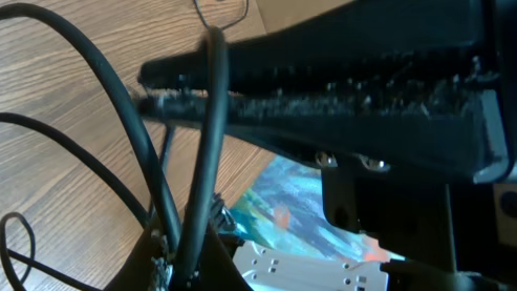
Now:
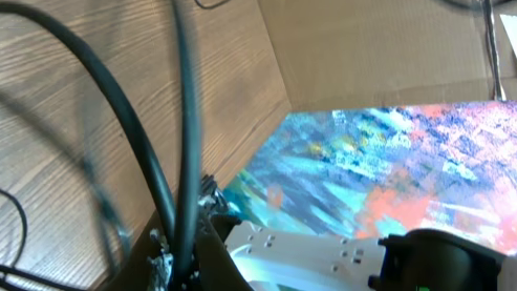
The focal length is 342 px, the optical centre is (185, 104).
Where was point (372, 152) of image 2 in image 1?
hidden
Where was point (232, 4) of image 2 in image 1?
[239, 27]
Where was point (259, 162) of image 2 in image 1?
[265, 182]
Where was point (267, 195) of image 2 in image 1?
[274, 216]
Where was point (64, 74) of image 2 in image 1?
[79, 92]
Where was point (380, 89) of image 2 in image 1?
hidden
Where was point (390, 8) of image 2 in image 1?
hidden
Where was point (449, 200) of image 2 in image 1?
hidden
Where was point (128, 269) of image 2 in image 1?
on the gripper
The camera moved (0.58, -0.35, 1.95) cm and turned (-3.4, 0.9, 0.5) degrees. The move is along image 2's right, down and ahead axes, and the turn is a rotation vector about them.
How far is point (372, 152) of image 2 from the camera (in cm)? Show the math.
Match in image 1: hidden, so can't triangulate
Estimated depth: about 90.4 cm
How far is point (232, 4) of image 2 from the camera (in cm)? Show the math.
Match in image 1: (239, 27)
Lens distortion: small
Corrected for the turn = (239, 27) rotated by (3.4, -0.9, -0.5) degrees = (234, 5)
Disparity in x = 234 - 232 = 2 px, too small to triangulate
Estimated depth: about 80.3 cm
